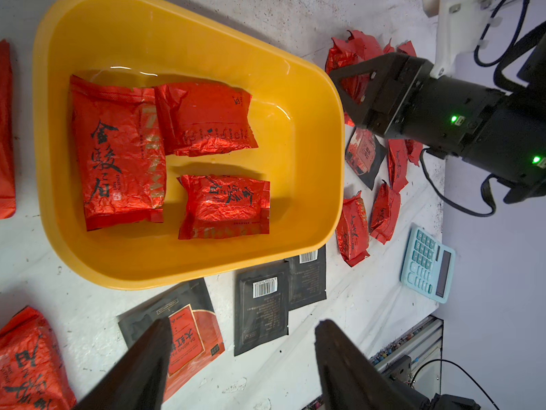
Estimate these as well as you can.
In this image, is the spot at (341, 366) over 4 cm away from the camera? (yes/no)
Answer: yes
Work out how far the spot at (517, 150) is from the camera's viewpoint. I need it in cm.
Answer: It's about 19.9 cm away.
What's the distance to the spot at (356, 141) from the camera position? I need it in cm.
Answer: Roughly 37.8 cm.
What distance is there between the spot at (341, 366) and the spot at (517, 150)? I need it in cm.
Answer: ~22.2 cm
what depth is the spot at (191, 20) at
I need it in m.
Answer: The spot at (191, 20) sits about 0.141 m away.
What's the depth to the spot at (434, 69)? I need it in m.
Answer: 0.234 m or so.
